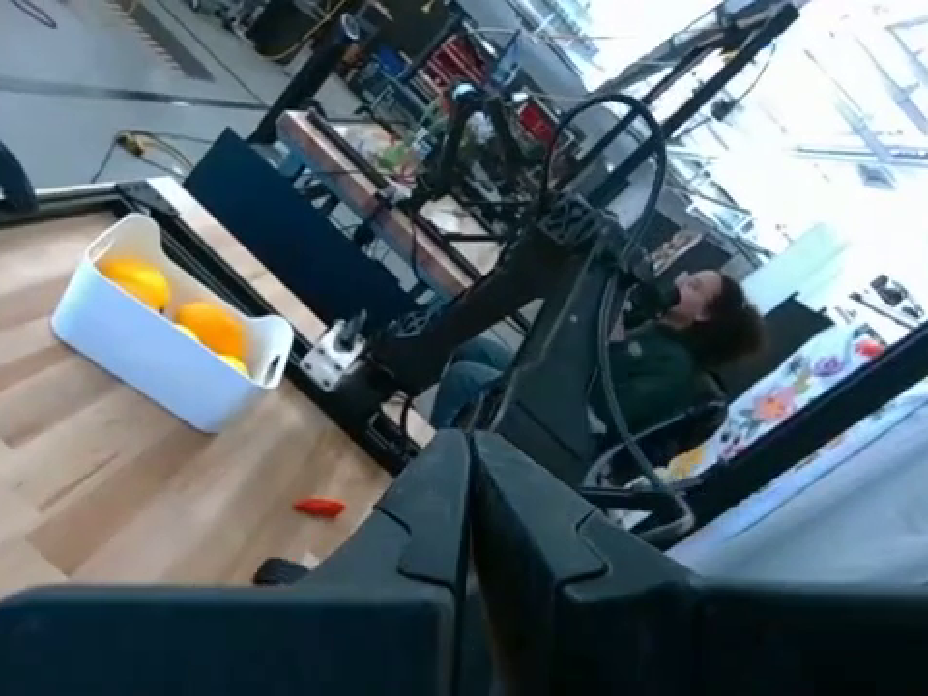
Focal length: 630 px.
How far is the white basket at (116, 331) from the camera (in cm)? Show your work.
Physical span ~ 17.8 cm
Edge pixels: (82, 263), (265, 389)
Span in the image = sqrt((265 - 82)**2 + (389 - 263)**2) = 222 px
Distance = focal length * physical span / span in the image = 630 * 17.8 / 222 = 50.5 cm
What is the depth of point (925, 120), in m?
3.61
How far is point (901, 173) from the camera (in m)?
3.93
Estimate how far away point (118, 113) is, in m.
2.97
